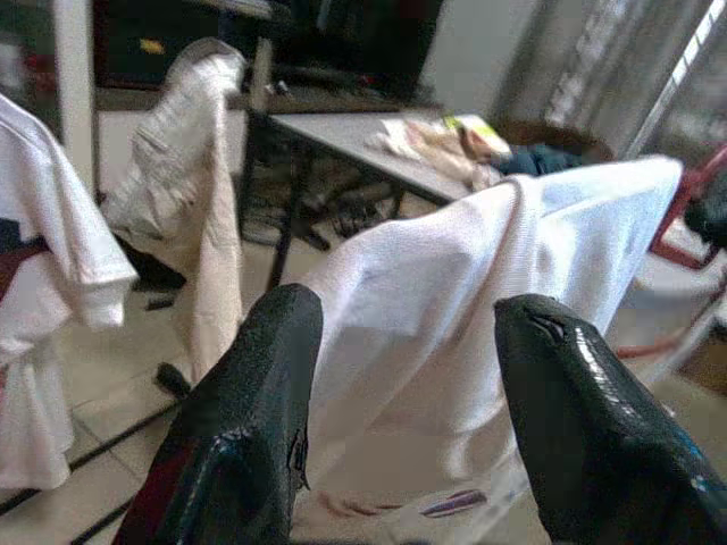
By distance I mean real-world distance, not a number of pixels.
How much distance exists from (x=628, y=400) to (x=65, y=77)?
1136 millimetres

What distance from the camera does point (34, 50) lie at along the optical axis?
94.7 cm

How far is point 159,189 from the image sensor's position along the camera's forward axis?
60.2cm

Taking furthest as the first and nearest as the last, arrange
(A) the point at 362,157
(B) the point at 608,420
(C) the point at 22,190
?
(A) the point at 362,157 → (C) the point at 22,190 → (B) the point at 608,420

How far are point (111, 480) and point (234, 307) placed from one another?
57.4 centimetres

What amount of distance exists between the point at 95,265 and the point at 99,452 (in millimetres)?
691

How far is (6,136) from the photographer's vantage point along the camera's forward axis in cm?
38.2

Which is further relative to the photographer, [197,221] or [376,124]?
[376,124]

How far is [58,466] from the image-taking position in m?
0.622

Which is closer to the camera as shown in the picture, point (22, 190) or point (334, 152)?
point (22, 190)

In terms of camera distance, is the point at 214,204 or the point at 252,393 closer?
the point at 252,393

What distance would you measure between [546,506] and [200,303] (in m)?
0.571

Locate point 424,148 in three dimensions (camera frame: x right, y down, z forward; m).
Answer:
(0.114, -0.245, 0.906)

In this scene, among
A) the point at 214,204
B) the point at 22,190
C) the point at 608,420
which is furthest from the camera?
the point at 214,204

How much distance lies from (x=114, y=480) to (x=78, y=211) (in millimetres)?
707

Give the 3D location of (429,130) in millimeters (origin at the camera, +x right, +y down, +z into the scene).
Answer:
(131, -293, 943)

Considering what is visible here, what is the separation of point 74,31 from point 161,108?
1.635ft

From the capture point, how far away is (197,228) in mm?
626

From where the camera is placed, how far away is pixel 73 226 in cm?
41.9

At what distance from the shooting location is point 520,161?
824 millimetres

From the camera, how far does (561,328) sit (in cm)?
7.5

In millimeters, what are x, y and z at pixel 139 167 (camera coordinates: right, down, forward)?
(-297, -138, 600)

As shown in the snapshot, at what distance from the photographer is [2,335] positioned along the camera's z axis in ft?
1.478
